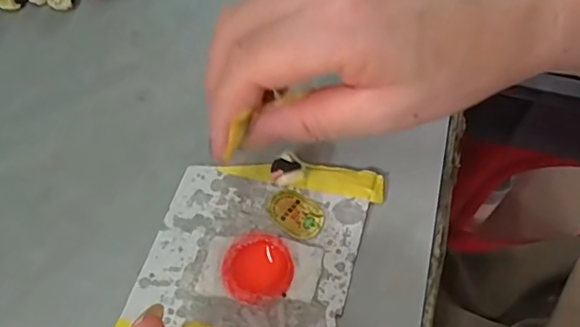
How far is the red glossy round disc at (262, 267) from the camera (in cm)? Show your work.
Edges: (220, 268), (295, 268)
Actual size ≈ 3.2 cm
Apparent size = 295 − 220 = 75 px
Focal length ≈ 530 px
Distance from the camera = focal length × actual size / apparent size = 530 × 3.2 / 75 = 22.6 cm
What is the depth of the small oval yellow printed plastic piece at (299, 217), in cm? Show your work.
Edges: (269, 201), (322, 228)
Actual size ≈ 2.8 cm
Apparent size = √((322 − 269)² + (228 − 201)²) = 59 px
Distance from the camera = focal length × actual size / apparent size = 530 × 2.8 / 59 = 25.2 cm
